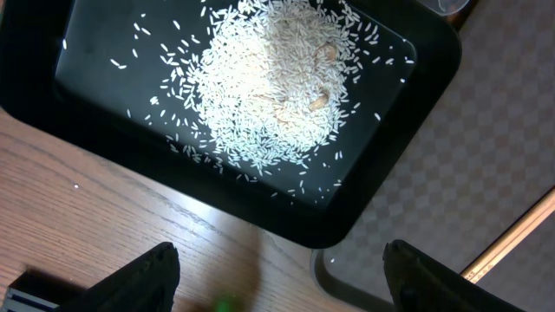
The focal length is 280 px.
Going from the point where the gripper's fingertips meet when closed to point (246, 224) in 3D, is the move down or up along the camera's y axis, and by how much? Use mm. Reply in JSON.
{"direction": "down", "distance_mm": 30}

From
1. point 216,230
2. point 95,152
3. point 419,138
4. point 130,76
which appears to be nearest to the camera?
point 95,152

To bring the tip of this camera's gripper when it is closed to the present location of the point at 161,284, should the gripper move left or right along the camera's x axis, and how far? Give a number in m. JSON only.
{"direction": "left", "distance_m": 0.036}

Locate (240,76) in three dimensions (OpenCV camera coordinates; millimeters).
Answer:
(-31, -62, 220)

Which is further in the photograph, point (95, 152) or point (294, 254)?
point (294, 254)

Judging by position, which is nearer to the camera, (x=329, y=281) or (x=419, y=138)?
(x=419, y=138)

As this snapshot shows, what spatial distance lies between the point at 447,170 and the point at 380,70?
0.360ft

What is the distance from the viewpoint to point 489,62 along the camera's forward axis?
222mm

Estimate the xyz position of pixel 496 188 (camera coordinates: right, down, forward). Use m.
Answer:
(0.199, 0.029, 0.256)

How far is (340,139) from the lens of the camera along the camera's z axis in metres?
0.239

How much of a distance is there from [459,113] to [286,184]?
0.516ft

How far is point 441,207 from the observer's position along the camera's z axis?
0.855 ft

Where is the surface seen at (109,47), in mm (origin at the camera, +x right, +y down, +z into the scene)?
(-130, -83, 213)

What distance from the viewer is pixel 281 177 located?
24.9 centimetres

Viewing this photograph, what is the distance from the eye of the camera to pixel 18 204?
25.2cm

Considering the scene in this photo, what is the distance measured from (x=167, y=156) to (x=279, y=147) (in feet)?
0.310

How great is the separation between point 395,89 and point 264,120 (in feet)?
0.358

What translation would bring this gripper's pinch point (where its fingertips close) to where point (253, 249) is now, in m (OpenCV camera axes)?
(-0.024, 0.056, 0.179)

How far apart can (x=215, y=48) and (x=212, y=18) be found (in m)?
0.021

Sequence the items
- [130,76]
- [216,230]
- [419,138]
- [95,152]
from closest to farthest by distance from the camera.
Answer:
[95,152] → [130,76] → [419,138] → [216,230]

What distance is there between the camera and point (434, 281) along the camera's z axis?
2.55 inches

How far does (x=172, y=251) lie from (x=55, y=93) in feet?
0.679

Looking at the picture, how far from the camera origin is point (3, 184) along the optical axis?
0.808ft

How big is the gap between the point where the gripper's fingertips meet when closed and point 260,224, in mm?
126

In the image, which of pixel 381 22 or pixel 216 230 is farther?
pixel 216 230

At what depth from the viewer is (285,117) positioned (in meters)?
0.230

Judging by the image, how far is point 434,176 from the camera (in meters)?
0.251
